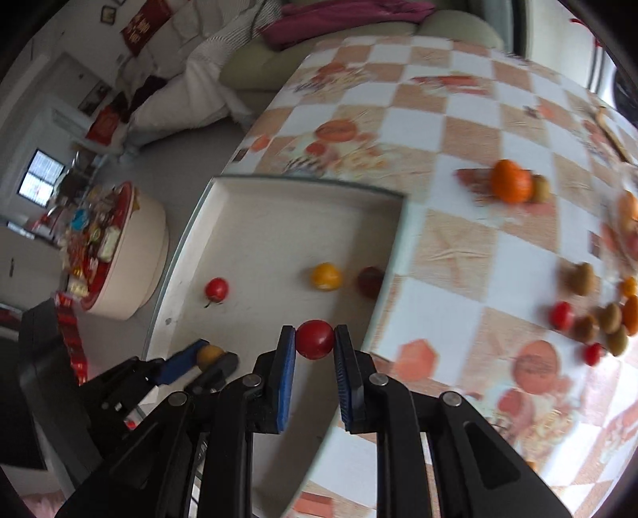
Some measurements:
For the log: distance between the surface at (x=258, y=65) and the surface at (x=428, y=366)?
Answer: 950 millimetres
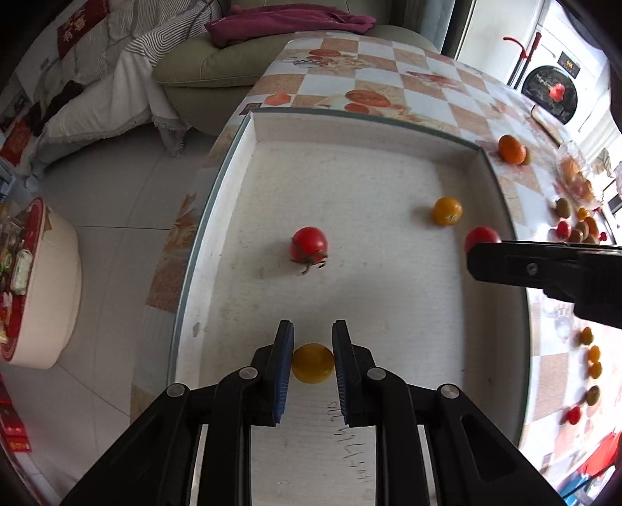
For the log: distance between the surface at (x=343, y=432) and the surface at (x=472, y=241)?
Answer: 128 millimetres
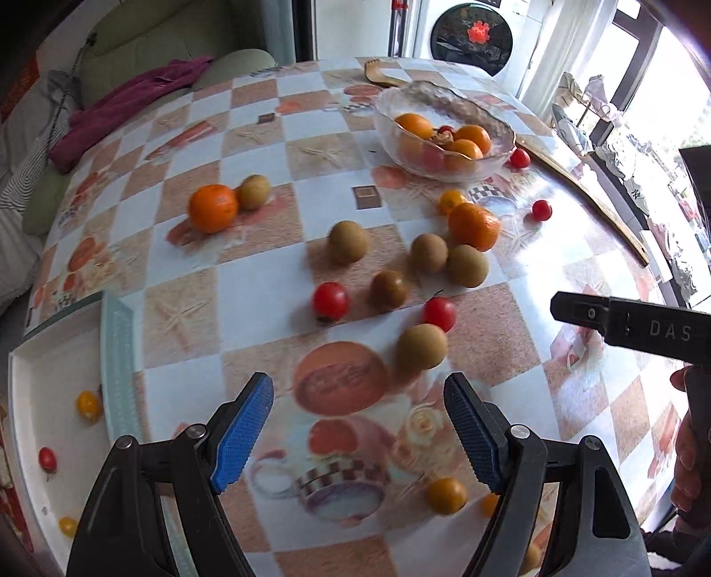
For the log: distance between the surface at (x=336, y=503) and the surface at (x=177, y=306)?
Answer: 161 millimetres
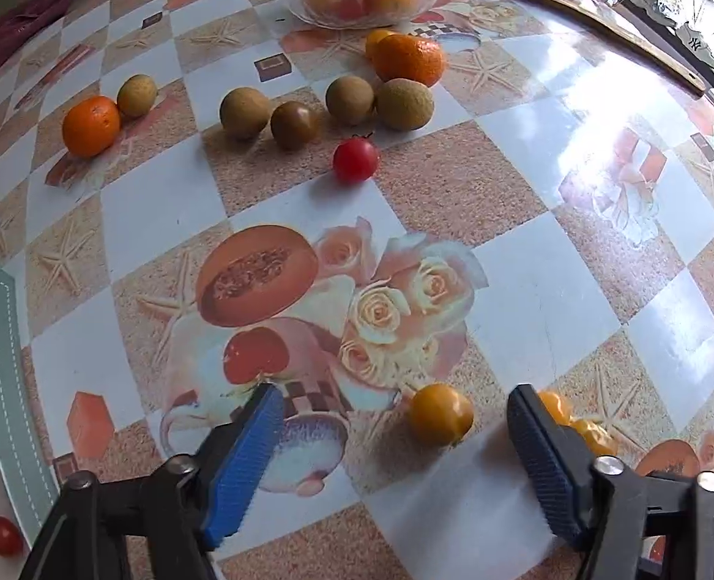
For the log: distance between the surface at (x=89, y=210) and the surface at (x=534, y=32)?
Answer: 320 millimetres
